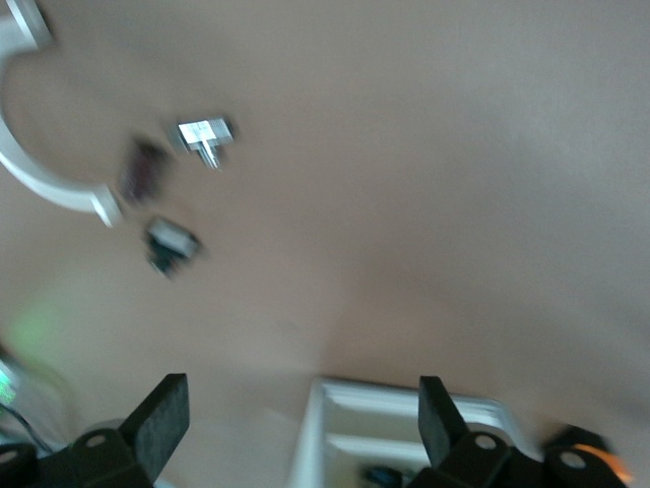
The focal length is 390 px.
measured depth of the point at <615, 277>: 0.458 meters
the point at <459, 28> camera depth: 0.325 meters
the point at <372, 134> depth estimate: 0.376 meters
sensor-to-point at <441, 404> distance: 0.127 meters
the point at <311, 383> distance to camera: 0.583 meters
camera range to the point at <166, 134>: 0.383 meters
direct distance the point at <615, 277>–the point at <372, 134>: 0.338 meters
